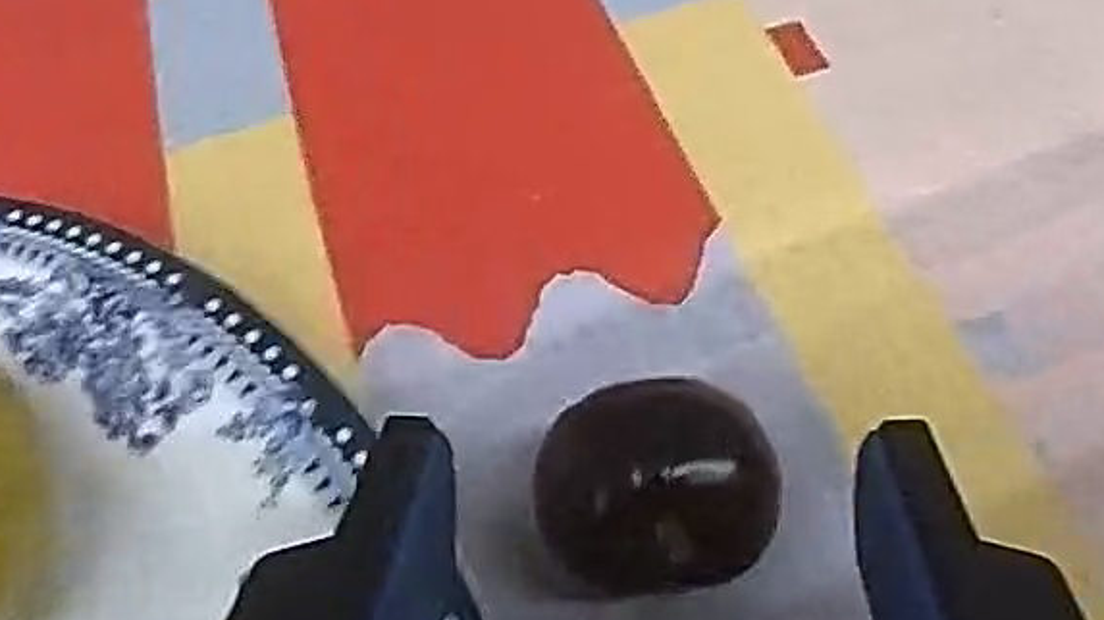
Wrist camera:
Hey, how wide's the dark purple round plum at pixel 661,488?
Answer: 0.030 meters.
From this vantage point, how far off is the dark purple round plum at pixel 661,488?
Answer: 0.136 meters.
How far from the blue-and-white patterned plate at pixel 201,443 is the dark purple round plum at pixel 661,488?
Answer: 0.065 meters.
